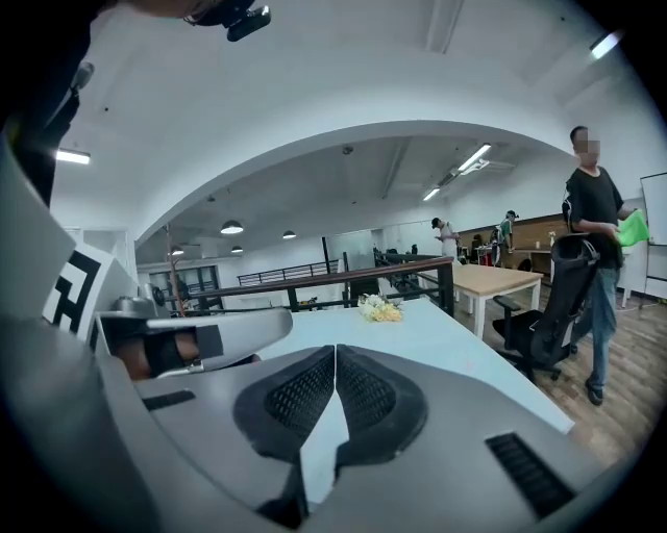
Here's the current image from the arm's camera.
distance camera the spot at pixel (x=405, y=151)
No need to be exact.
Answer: about 3.0 meters
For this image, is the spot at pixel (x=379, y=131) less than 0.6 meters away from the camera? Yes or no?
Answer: no
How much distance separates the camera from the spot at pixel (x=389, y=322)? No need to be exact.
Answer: about 0.8 meters
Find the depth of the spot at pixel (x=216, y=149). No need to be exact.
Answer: about 1.2 meters
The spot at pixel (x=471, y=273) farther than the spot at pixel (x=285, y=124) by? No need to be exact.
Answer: about 0.3 meters
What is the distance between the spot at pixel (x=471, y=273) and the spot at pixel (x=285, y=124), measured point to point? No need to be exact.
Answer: about 2.3 meters
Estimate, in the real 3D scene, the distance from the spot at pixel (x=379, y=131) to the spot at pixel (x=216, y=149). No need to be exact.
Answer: about 1.7 meters
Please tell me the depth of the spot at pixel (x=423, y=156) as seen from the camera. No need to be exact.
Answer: about 3.3 meters
